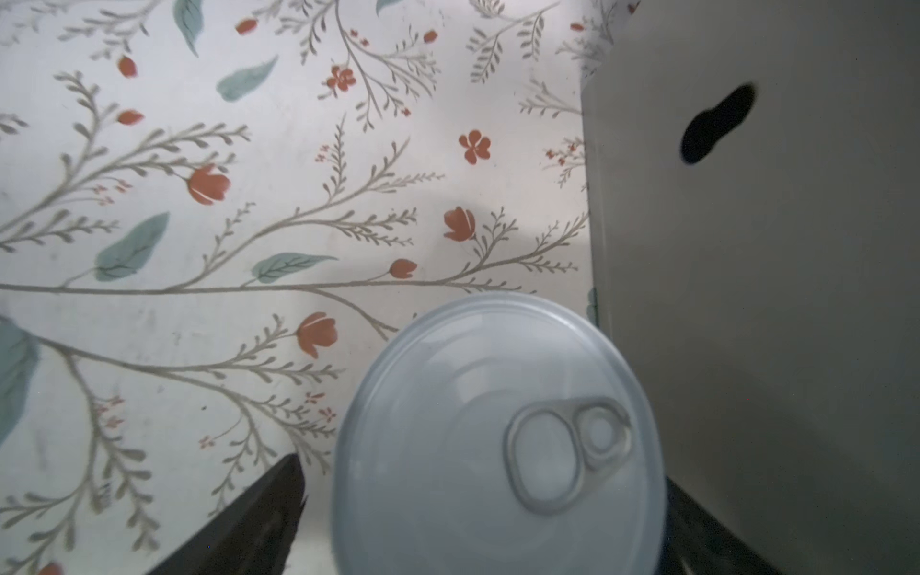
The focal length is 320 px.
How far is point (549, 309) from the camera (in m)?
0.08
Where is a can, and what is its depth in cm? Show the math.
Location: (500, 468)
Edges: (339, 433), (657, 433)
Apparent span = 657 − 339 = 318 px
Physical span ≈ 7.4 cm
Depth = focal length × physical span ÷ apparent span = 320 × 7.4 ÷ 318 = 7.4 cm
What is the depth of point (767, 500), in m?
0.08
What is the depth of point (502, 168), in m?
0.16
